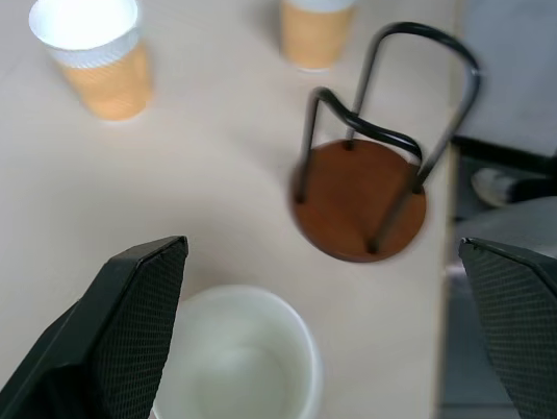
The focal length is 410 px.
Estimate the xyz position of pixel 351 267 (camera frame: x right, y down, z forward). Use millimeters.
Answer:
(52, 41, 294)

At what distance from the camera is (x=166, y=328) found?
0.09m

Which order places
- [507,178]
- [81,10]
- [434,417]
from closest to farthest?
[434,417]
[81,10]
[507,178]

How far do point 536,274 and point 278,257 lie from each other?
0.23m

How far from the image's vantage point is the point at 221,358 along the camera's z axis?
0.26m

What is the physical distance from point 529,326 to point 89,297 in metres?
0.08

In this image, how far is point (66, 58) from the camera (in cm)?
29.7

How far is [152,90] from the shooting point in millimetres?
366

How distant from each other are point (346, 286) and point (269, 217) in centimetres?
7.6

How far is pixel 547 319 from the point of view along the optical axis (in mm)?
70

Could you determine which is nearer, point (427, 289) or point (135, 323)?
point (135, 323)

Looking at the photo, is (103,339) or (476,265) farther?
(476,265)

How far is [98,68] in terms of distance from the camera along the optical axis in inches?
12.32

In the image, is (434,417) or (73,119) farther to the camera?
(73,119)

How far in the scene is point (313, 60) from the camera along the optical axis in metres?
0.38

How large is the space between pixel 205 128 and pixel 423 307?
22.0cm

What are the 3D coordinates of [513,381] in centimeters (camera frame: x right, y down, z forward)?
(4.7, 3.4, 8.0)

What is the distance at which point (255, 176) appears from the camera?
0.33m

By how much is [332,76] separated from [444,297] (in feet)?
0.70

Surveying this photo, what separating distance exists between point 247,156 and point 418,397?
0.694 ft

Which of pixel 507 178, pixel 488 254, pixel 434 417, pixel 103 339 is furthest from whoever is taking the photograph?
pixel 507 178

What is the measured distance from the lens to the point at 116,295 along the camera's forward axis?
68 millimetres

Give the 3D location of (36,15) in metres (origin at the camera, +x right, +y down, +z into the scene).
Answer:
(-0.179, -0.144, 0.305)
